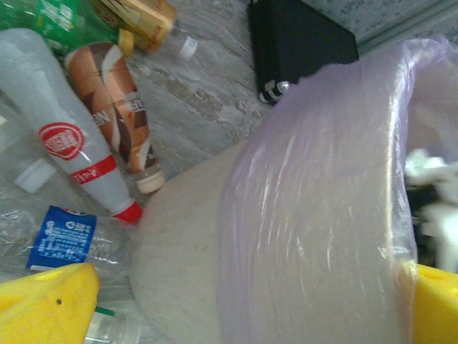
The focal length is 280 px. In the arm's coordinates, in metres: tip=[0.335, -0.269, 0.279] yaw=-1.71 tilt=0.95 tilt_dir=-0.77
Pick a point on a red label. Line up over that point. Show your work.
Red label: at (62, 139)
Where the gripper would land: (76, 259)
Gap right in the picture ≈ -0.035 m
Gap up in the picture ≈ 0.107 m
Picture right, in the arm's axes = (cos(yaw), sin(yaw)) = (cos(-1.71), sin(-1.71)) = (-0.139, -0.990)
Picture up, in the arm's axes = (-sin(yaw), cos(yaw)) = (0.990, -0.139)
Move = gap right × picture right + gap up × picture up = -0.035 × (-0.139, -0.990) + 0.107 × (0.990, -0.139) = (0.111, 0.020) m
Goal = tip + move = (0.335, -0.269) + (0.111, 0.020) = (0.446, -0.249) m
Length of the move = √(0.111² + 0.020²) = 0.113 m
Already lined up (within 0.02 m)? 0.113 ≥ 0.02, so no
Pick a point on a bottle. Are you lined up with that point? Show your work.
Bottle: at (31, 72)
Where the gripper would land: (76, 259)
Gap right in the picture ≈ -0.068 m
Gap up in the picture ≈ 0.160 m
Picture right, in the arm's axes = (cos(yaw), sin(yaw)) = (cos(-1.71), sin(-1.71)) = (-0.139, -0.990)
Picture up, in the arm's axes = (-sin(yaw), cos(yaw)) = (0.990, -0.139)
Move = gap right × picture right + gap up × picture up = -0.068 × (-0.139, -0.990) + 0.160 × (0.990, -0.139) = (0.168, 0.045) m
Goal = tip + move = (0.335, -0.269) + (0.168, 0.045) = (0.503, -0.224) m
Length of the move = √(0.168² + 0.045²) = 0.174 m
Lined up (within 0.02 m)? 0.174 ≥ 0.02, so no
